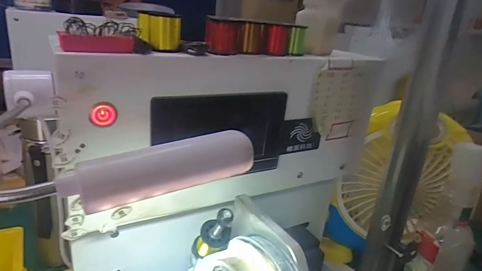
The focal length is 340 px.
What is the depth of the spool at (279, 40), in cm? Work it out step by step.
Opposite edges: (278, 25), (276, 55)
Physical size: about 3.1 cm
Size in the image = sqrt((278 - 276)^2 + (55 - 25)^2) = 30 px
Distance = focal length * physical size / size in the image = 340 * 3.1 / 30 = 35.1 cm
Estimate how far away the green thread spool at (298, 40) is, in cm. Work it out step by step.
Opposite edges: (299, 25), (295, 55)
Physical size: about 3.2 cm
Size in the image = sqrt((299 - 295)^2 + (55 - 25)^2) = 30 px
Distance = focal length * physical size / size in the image = 340 * 3.2 / 30 = 36.3 cm
